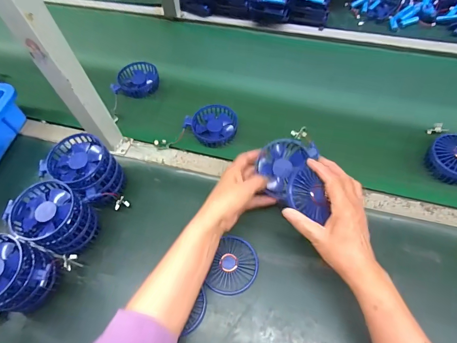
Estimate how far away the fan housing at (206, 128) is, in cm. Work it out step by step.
Endpoints: (182, 126), (237, 126)
True span ≈ 11.1 cm
Apparent span = 237 − 182 = 55 px
Focal length ≈ 300 px
Depth = focal length × true span / apparent span = 300 × 11.1 / 55 = 60.5 cm
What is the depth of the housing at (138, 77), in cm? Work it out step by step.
Endpoints: (111, 84), (159, 84)
True span ≈ 11.0 cm
Apparent span = 159 − 111 = 48 px
Depth = focal length × true span / apparent span = 300 × 11.0 / 48 = 68.8 cm
